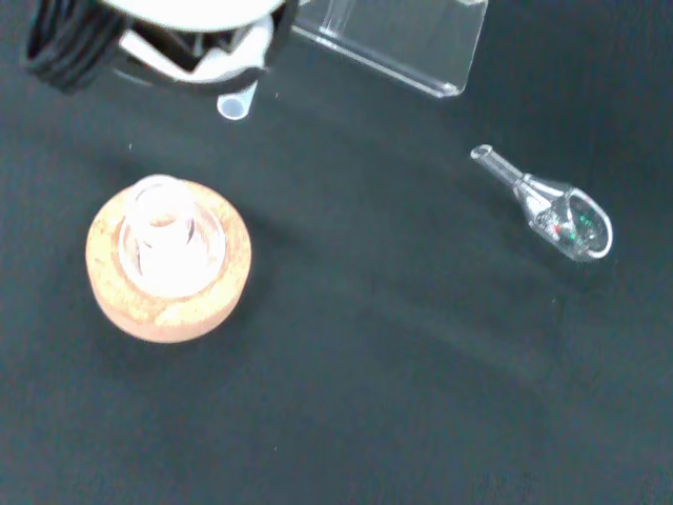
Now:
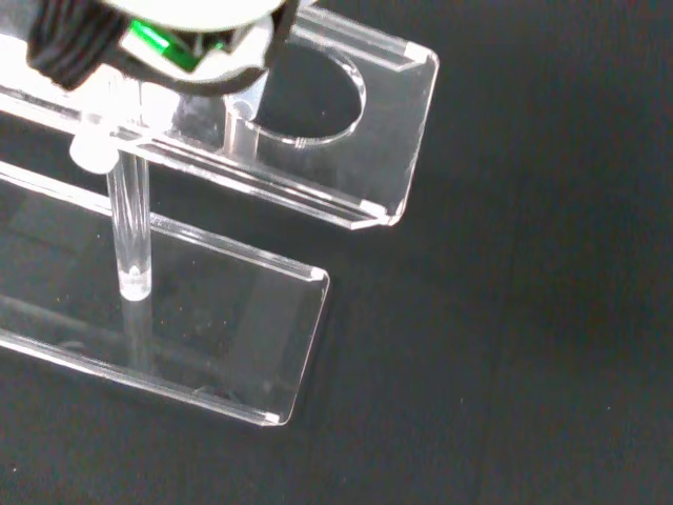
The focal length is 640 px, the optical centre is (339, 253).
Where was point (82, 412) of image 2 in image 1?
[318, 68]
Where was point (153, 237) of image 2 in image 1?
out of view
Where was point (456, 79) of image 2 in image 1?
out of view
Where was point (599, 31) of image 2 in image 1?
out of view
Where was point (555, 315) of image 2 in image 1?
[654, 60]
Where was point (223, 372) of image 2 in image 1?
[411, 59]
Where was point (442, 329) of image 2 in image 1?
[569, 56]
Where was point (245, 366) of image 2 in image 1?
[427, 58]
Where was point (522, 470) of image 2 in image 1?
[626, 156]
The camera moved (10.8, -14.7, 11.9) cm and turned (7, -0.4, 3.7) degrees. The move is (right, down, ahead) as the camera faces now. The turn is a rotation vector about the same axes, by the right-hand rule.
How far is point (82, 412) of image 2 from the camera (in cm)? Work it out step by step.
In image 1: (318, 68)
Lens distortion: small
Without the rotation = (318, 68) rotated by (-7, 0.4, -3.7) degrees = (314, 152)
Disparity in y = 152 - 412 = -260 px
Pixels from centre = 152 - 253 = -101 px
Depth = (focal length * move down - pixels from centre * move ahead) / disparity = (640 * (-14.7) - (-101) * 11.9) / (-260) = (-9408 - (-1201.9)) / (-260) = -8206.1 / (-260) = 31.6 cm
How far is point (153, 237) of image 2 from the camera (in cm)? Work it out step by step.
In image 1: out of view, so can't triangulate
Depth by eye ≈ 37.5 cm
